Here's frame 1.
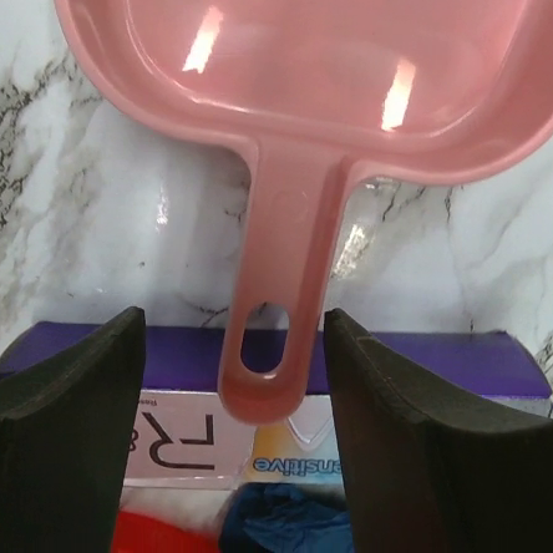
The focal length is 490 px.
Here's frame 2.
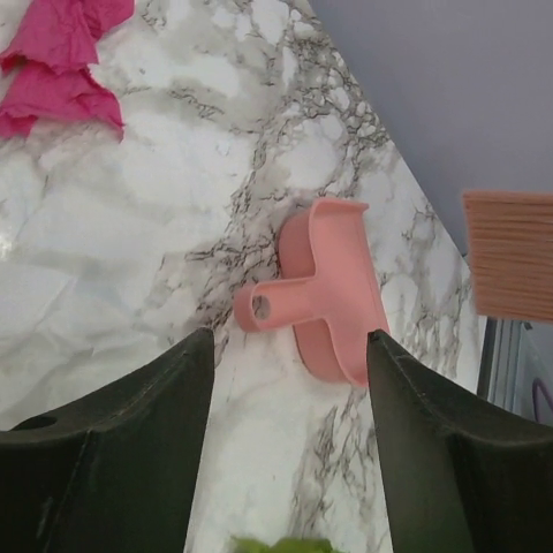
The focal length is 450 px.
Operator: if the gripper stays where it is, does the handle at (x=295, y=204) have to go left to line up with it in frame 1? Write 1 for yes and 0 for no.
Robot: 1
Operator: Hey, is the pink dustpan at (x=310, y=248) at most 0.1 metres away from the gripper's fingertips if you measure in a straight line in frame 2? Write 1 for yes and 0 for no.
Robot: 0
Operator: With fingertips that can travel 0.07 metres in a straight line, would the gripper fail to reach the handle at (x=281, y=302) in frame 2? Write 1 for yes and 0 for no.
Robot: 1
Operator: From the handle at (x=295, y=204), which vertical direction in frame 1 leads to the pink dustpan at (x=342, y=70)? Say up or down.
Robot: up
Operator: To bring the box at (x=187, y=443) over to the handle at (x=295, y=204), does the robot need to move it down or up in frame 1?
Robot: up
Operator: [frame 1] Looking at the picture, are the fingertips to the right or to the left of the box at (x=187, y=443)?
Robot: right
